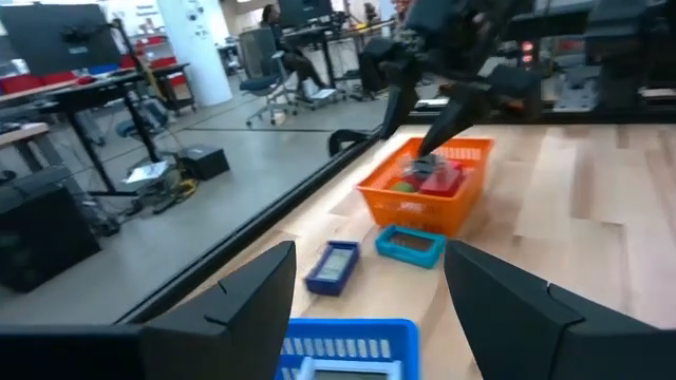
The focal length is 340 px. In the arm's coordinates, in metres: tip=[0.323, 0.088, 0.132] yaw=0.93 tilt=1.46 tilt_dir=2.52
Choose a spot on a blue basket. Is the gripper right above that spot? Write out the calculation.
Blue basket: at (349, 343)
Going straight down, the gripper lands: below the picture
Error right in the picture: about -0.026 m
Error up in the picture: about 0.059 m
Picture right, in the arm's axes = (cos(yaw), sin(yaw)) = (cos(0.93), sin(0.93)) = (0.598, 0.802)
Picture up, in the arm's axes = (-sin(yaw), cos(yaw)) = (-0.802, 0.598)
Move = error right * picture right + error up * picture up = -0.026 * (0.598, 0.802) + 0.059 * (-0.802, 0.598) = (-0.063, 0.014) m
Target = tip + move = (0.323, 0.088) + (-0.063, 0.014) = (0.260, 0.102) m
Distance to move = sqrt((-0.063)^2 + 0.014^2) = 0.065 m
Lined up (within 0.02 m)? 0.065 >= 0.02, so no
